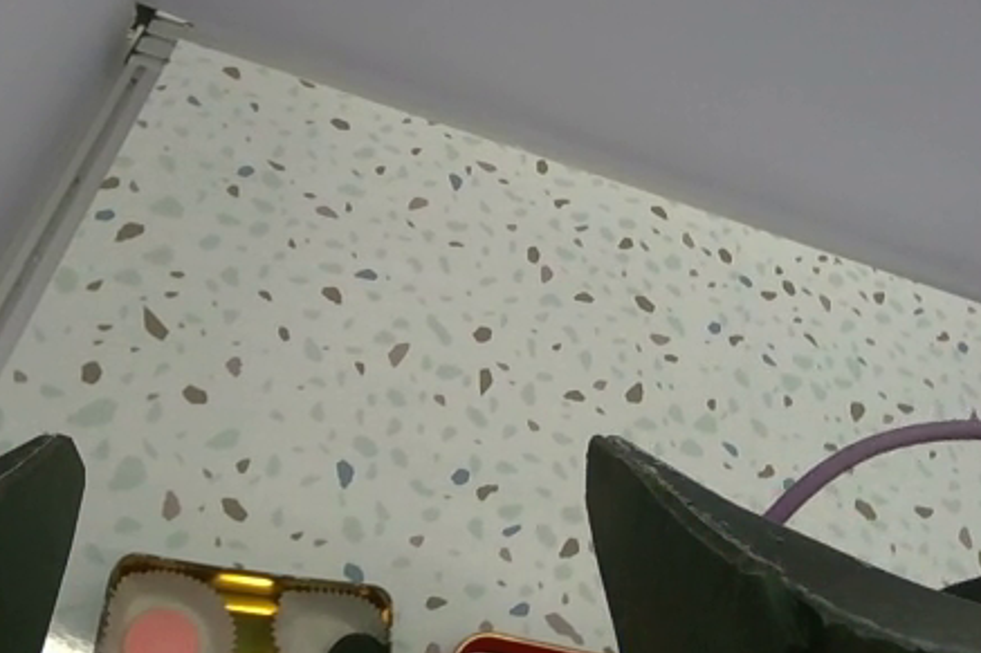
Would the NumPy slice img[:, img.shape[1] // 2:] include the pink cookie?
No

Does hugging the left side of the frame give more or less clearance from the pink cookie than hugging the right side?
Less

